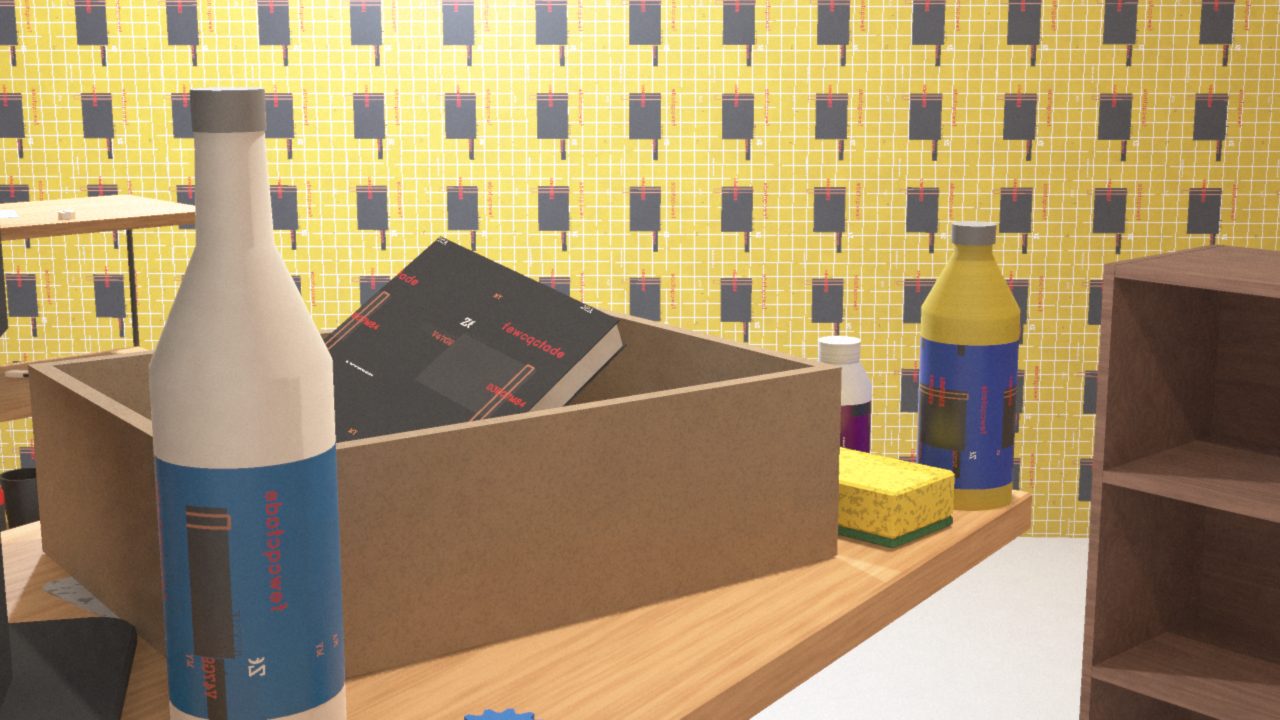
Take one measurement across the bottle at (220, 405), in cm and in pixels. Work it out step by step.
Actual size ≈ 7.4 cm
Edges: (151, 409), (333, 401)
Apparent size = √((333 - 151)² + (409 - 401)²) = 182 px
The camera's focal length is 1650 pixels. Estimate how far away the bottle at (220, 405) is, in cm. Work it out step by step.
Depth = focal length · actual size / apparent size = 1650 · 7.4 / 182 = 67.1 cm
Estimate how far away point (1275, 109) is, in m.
3.71
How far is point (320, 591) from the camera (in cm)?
70.2
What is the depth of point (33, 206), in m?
2.34
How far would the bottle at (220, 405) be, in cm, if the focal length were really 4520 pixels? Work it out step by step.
Depth = focal length · actual size / apparent size = 4520 · 7.4 / 182 = 183.8 cm
